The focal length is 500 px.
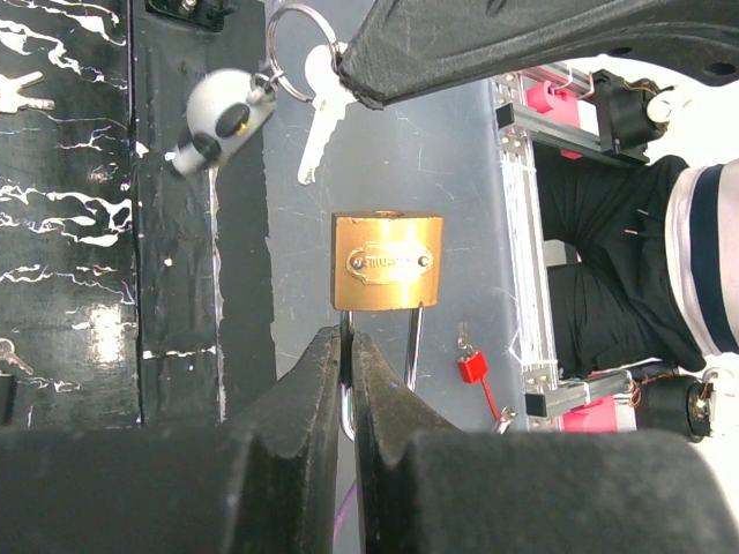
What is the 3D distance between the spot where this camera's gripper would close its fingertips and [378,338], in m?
0.398

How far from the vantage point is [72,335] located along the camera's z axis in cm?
35.8

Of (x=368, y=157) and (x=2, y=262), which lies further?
(x=368, y=157)

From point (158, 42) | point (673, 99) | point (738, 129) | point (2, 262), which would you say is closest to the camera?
point (2, 262)

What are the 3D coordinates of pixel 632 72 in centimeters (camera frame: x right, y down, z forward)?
(49.3, -38.5, 94.9)

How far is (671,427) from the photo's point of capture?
82.8 cm

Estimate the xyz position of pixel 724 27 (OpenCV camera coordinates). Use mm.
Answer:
(86, -61, 123)

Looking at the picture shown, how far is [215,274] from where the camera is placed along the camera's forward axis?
43.5cm

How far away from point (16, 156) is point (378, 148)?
1.170 ft

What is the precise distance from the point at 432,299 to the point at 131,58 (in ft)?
1.306

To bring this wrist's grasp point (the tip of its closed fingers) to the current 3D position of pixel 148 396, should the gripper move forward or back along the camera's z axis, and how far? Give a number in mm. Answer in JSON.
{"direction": "forward", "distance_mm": 238}

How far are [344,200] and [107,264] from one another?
248mm

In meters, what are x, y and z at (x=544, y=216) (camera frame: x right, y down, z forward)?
(0.355, -0.123, 1.027)

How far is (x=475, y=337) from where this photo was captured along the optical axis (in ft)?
2.127

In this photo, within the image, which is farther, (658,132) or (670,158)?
(670,158)

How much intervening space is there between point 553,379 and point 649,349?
0.310m

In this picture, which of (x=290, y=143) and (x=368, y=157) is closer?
(x=290, y=143)

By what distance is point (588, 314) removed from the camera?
0.935 meters

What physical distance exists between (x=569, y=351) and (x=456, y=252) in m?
0.423

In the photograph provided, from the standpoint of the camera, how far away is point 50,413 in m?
0.342

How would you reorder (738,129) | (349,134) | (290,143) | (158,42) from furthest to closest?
(738,129) > (349,134) > (290,143) > (158,42)

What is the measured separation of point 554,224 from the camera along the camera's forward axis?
1.027 m

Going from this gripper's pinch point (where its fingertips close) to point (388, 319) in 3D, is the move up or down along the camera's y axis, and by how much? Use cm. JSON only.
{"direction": "down", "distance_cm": 2.8}

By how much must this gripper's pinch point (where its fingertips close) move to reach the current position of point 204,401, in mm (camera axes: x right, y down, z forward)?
(-131, 85, 266)

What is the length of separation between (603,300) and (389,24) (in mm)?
946

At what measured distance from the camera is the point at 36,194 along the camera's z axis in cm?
35.4

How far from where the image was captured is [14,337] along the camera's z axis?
33.5 centimetres
